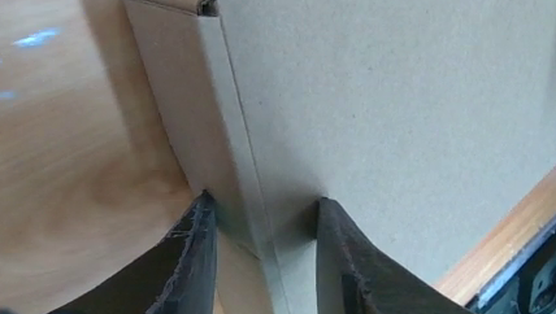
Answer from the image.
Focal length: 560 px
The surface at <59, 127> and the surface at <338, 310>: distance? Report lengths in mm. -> Roughly 75 millimeters
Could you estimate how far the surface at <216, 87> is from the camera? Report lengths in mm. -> Roughly 113 millimeters
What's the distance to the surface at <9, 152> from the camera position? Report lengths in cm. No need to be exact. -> Roughly 12 centimeters
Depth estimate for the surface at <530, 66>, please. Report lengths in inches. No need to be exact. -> Roughly 8 inches
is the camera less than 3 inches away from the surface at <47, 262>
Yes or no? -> No
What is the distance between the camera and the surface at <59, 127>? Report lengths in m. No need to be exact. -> Roughly 0.13 meters
